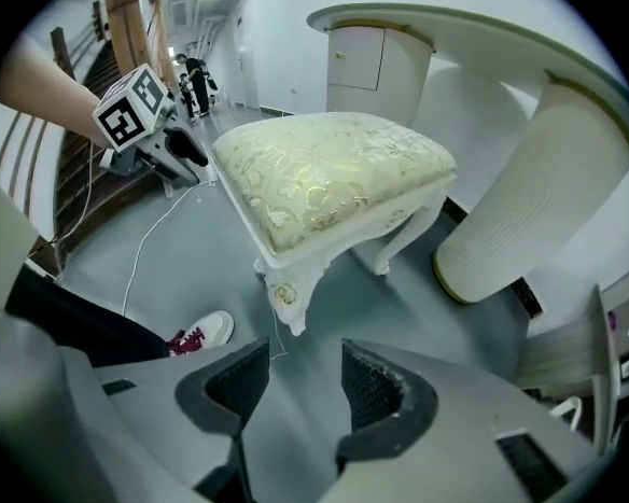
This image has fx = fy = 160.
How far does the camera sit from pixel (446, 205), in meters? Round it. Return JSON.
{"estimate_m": 0.76}
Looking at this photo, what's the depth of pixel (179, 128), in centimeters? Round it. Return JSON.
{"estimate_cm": 19}
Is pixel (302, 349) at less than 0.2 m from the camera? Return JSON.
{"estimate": false}
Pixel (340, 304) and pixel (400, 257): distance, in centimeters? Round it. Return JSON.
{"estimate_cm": 30}
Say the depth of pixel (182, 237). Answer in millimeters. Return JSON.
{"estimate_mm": 570}
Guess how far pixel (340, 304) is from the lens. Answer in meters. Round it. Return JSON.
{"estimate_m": 0.47}
